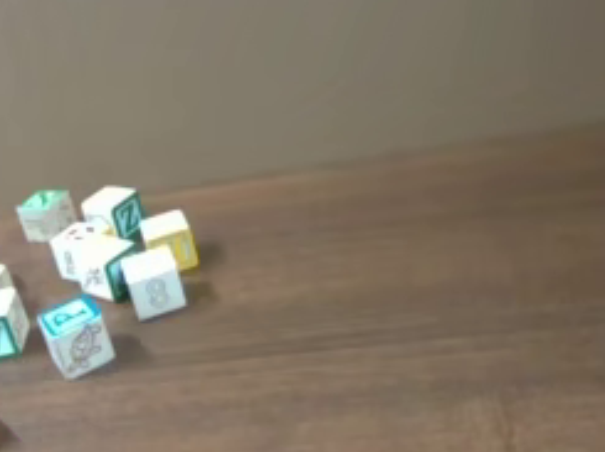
Determine whether the pale wooden cube at pixel (72, 329) is narrower than 2.9 inches. (Y/N)
Answer:
Y
How far is the pale wooden cube at pixel (72, 329) from me, looking through this camera? (Unit: inches) Tell me briefly.
Answer:
Maybe 17.0 inches.
how far the pale wooden cube at pixel (72, 329) from the pale pretzel-marked cube at pixel (149, 267)
(Unit: inches) Tell me briefly.
Answer:
Close to 2.5 inches.
distance from camera to the pale pretzel-marked cube at pixel (149, 267)? (Unit: inches) Tell me briefly.
Answer:
Approximately 18.8 inches.
